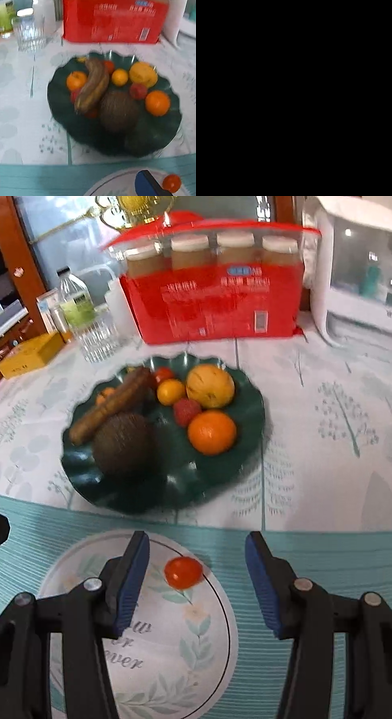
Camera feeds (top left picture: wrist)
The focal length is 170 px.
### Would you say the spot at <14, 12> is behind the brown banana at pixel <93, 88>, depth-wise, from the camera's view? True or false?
true

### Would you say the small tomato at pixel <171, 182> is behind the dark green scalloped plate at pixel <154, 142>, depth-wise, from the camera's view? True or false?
false

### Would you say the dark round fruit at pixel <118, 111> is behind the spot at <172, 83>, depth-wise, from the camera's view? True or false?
false

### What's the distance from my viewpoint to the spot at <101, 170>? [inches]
8.8 inches

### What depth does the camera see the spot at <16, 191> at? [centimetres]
18.3 centimetres

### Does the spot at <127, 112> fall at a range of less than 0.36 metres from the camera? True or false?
true

